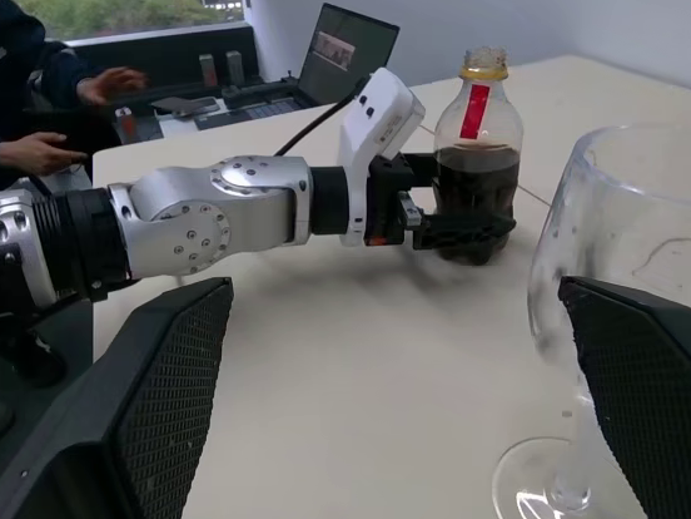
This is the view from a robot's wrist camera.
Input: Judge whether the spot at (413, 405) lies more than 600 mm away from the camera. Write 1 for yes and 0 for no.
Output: 0
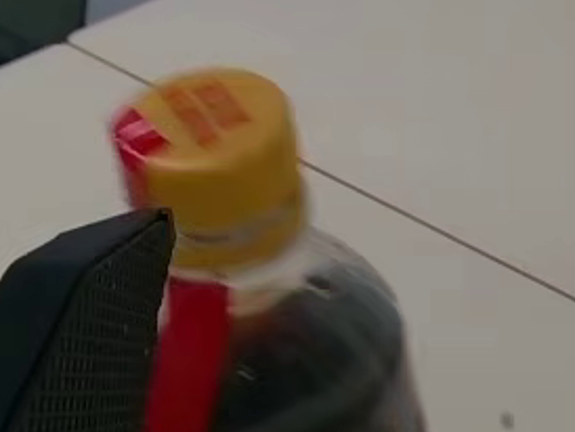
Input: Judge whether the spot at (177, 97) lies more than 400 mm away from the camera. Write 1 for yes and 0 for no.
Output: 0
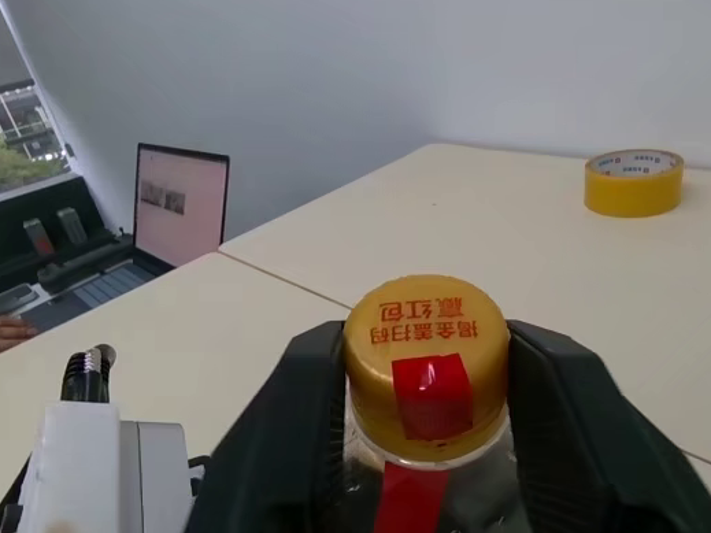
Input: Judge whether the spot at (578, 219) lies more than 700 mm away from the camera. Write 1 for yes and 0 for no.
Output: 0
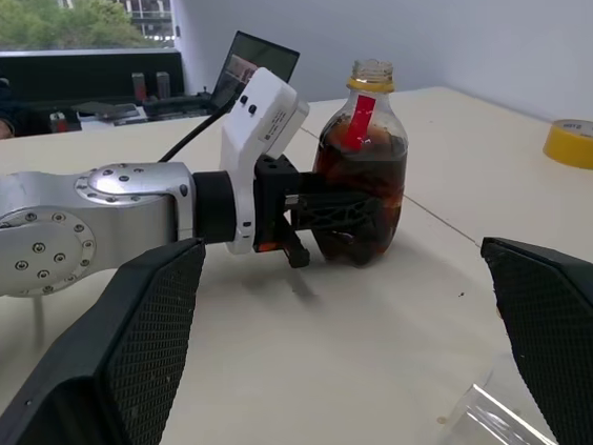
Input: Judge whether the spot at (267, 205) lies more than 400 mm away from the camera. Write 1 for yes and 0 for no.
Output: 0
